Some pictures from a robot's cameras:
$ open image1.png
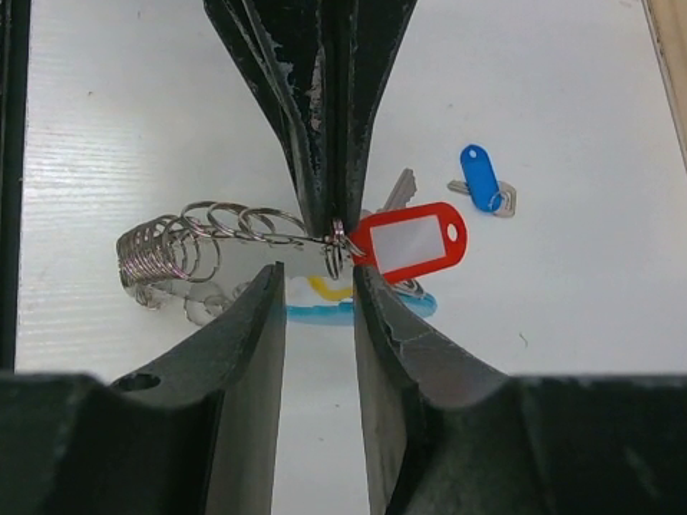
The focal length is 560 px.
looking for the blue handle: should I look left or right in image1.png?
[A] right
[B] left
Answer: [A]
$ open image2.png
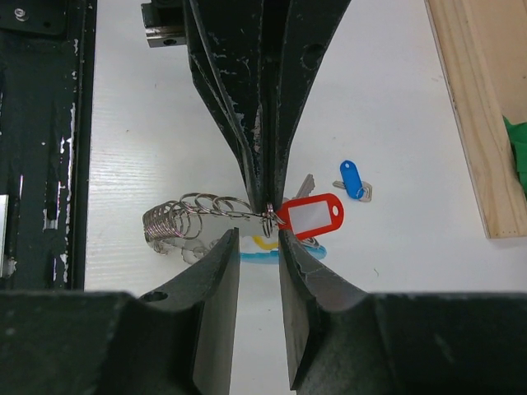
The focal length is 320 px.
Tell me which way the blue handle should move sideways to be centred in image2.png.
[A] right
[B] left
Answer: [B]
